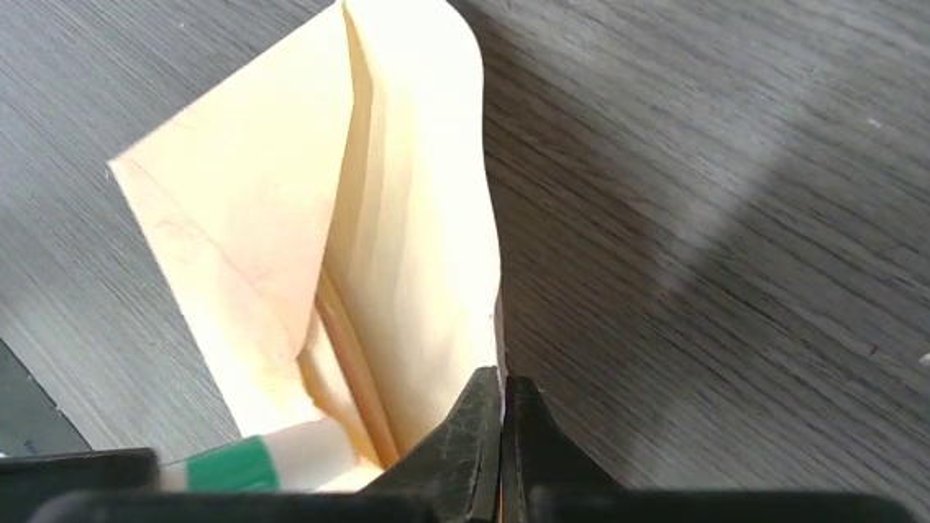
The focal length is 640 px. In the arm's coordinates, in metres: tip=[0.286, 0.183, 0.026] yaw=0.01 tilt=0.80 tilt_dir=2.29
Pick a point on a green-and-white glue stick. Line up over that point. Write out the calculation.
Green-and-white glue stick: pixel (302, 458)
Going straight down, the gripper lands at: (532, 373)
Error right in the picture ≈ -0.040 m
Error up in the picture ≈ -0.019 m
Picture right, in the arm's axes = (cos(yaw), sin(yaw)) = (cos(0.01), sin(0.01)) = (1.000, 0.010)
Picture up, in the arm's axes = (-sin(yaw), cos(yaw)) = (-0.010, 1.000)
Move = error right × picture right + error up × picture up = -0.040 × (1.000, 0.010) + (-0.019) × (-0.010, 1.000) = (-0.040, -0.019) m
Target = tip + move = (0.286, 0.183) + (-0.040, -0.019) = (0.246, 0.164) m
Length of the move = √((-0.040)² + (-0.019)²) = 0.044 m
Lined up before the move (within 0.02 m)? 0.044 ≥ 0.02, so no
